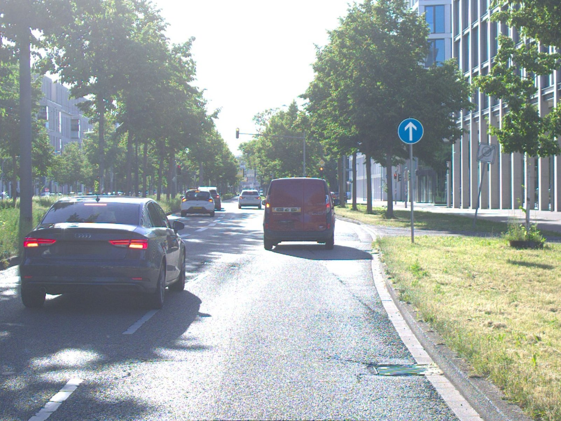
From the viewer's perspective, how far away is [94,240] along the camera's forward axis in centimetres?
1351

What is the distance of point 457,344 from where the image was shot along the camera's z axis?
430 inches

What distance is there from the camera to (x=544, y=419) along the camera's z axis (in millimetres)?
7378

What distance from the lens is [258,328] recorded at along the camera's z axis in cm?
1315

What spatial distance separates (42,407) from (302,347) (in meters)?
3.82

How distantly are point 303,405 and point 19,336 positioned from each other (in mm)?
4632

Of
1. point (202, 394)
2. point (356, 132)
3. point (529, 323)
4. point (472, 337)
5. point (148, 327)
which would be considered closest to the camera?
point (202, 394)

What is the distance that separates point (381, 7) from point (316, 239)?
127 ft

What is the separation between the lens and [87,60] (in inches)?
1743

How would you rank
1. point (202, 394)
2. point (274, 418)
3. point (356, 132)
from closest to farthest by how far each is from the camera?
point (274, 418) → point (202, 394) → point (356, 132)

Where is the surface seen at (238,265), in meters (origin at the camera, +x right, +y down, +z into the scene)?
(-0.80, 1.04, 23.13)

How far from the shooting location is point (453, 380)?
32.4 feet

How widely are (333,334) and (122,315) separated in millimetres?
2826

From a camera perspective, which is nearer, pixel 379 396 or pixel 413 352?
pixel 379 396

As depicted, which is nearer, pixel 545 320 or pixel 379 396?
pixel 379 396

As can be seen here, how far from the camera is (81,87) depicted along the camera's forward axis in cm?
4625

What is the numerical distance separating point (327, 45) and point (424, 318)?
5441cm

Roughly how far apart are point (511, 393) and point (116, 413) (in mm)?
2741

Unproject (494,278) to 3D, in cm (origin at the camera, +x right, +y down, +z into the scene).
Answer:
(328, 104, 1846)

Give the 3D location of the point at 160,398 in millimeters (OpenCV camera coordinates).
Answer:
(-874, 1363, 8760)

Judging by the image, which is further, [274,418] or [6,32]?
[6,32]

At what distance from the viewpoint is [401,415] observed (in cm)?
830

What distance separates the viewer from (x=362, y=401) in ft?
29.0
